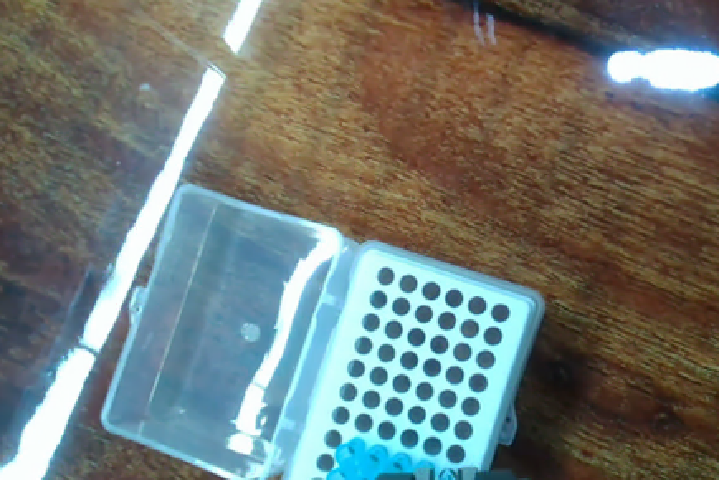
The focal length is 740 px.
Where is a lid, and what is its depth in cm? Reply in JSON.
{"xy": [212, 374], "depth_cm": 38.2}
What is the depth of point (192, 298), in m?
0.385
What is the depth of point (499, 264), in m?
0.377
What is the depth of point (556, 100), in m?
0.379
